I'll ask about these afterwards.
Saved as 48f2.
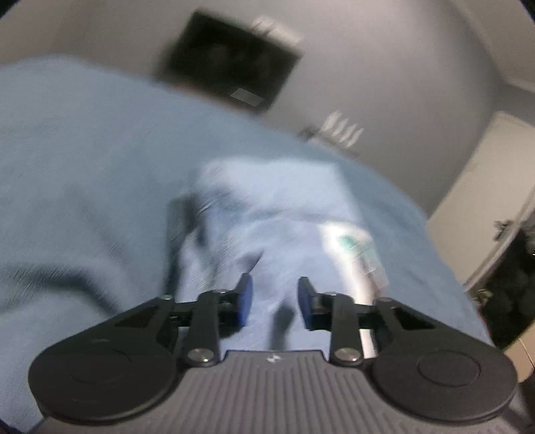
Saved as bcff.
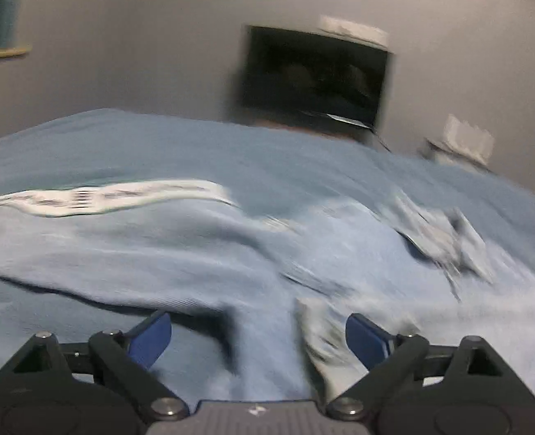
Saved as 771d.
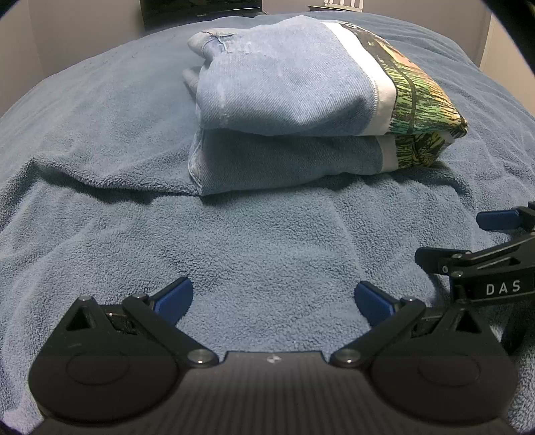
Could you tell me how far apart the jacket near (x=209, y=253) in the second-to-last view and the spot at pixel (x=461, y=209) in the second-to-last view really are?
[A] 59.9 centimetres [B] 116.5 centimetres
A
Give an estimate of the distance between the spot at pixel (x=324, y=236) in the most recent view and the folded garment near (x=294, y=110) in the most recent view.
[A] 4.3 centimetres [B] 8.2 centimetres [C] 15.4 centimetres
B
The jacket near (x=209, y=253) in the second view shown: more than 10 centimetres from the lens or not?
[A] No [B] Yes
B
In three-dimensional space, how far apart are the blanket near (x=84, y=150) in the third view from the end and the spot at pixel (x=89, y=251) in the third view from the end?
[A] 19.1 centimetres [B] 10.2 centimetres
A
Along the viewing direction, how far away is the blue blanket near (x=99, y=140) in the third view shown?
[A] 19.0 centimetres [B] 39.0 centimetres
A
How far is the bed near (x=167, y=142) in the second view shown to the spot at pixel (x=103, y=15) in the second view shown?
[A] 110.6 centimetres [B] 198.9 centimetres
B
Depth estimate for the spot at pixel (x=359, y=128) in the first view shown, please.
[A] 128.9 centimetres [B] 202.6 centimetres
B
